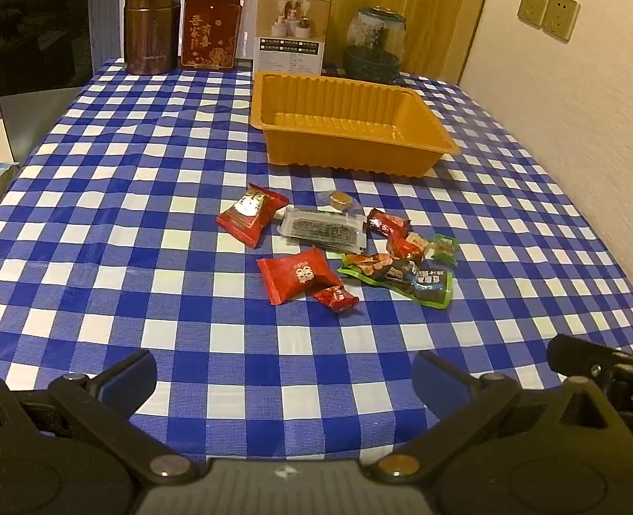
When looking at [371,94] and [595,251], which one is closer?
[595,251]

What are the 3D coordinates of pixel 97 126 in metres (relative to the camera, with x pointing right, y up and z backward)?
(-0.327, 0.200, -0.500)

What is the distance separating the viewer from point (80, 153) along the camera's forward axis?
44.6 cm

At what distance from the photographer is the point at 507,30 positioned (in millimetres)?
708

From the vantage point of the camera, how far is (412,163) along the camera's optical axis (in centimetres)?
51.2

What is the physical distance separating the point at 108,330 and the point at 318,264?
0.194 meters

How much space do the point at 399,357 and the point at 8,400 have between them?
0.301 metres

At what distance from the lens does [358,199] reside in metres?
0.476

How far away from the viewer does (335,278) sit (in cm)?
36.6

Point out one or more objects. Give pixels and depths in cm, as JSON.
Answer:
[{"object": "jar", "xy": [374, 43], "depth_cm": 71.2}, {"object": "tray", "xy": [351, 121], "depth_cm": 63.5}, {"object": "brown canister", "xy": [152, 25], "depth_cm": 59.5}]

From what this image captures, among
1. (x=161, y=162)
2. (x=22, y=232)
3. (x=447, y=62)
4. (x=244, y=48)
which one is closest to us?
(x=22, y=232)

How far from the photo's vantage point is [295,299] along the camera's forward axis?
350 mm

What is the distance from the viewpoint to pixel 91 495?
4.5 centimetres

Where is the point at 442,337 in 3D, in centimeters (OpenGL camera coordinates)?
(11.8, -7.4, -34.6)

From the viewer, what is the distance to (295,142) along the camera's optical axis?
471 mm

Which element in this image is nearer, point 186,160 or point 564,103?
point 186,160

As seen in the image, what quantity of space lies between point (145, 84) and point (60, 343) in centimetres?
54.9

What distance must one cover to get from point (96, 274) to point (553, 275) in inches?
20.67
